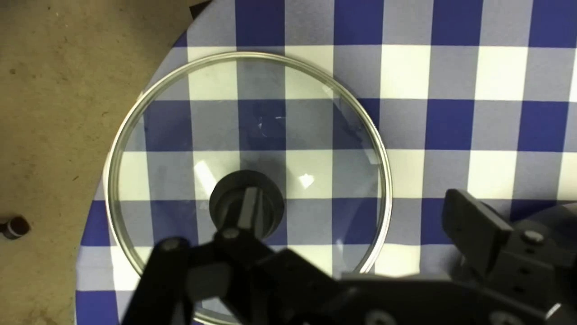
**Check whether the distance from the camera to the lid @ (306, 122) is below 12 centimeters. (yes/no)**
no

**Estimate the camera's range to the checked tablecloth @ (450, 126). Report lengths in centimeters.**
approximately 28.6 centimeters

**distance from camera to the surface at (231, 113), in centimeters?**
approximately 28.4 centimeters

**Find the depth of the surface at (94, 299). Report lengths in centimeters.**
approximately 31.5 centimeters

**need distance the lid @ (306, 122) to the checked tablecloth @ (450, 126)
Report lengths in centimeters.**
approximately 12.4 centimeters

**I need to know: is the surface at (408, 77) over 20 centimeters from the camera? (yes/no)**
yes

